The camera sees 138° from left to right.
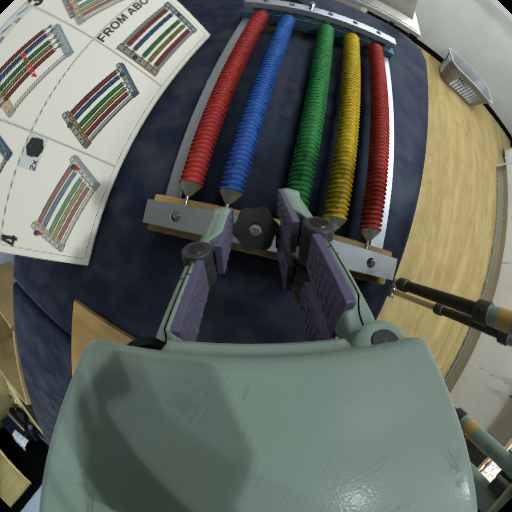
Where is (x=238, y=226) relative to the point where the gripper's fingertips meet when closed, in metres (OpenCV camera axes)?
(-0.011, -0.004, 0.006)

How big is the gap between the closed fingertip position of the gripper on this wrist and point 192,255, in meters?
0.049

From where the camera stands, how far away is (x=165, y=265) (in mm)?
242

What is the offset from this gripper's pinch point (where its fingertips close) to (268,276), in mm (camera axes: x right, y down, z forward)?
(15, 38, 114)

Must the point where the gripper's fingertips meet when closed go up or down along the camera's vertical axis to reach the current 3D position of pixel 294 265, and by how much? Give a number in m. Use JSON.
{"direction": "down", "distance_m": 0.020}

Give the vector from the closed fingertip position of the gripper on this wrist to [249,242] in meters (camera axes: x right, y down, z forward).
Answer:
(-0.004, 0.006, 0.007)

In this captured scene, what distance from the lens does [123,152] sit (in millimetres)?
222

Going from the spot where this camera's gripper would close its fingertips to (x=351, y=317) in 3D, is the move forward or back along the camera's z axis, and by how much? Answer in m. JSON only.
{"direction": "back", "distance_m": 0.076}

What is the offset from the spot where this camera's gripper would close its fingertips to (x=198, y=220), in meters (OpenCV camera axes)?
(-0.053, -0.018, 0.060)

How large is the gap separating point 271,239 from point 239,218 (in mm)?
25

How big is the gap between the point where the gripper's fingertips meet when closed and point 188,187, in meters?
0.109

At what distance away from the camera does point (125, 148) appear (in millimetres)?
222

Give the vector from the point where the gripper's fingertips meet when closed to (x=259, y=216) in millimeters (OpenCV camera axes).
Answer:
(3, -11, 6)

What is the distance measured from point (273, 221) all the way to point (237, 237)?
1.00 inches

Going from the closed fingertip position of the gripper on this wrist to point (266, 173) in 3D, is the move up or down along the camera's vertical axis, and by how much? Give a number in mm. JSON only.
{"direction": "up", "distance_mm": 82}

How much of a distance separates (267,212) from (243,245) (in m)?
0.026

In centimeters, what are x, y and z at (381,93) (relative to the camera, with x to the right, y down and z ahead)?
(16.6, -21.4, 18.7)

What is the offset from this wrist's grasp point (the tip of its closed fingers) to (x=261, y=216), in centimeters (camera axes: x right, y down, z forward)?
(0.4, -1.1, 0.6)

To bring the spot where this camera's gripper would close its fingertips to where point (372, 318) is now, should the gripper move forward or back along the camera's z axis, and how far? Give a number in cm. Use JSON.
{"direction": "back", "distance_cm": 7.6}

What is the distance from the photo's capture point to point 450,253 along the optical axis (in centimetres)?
97.4
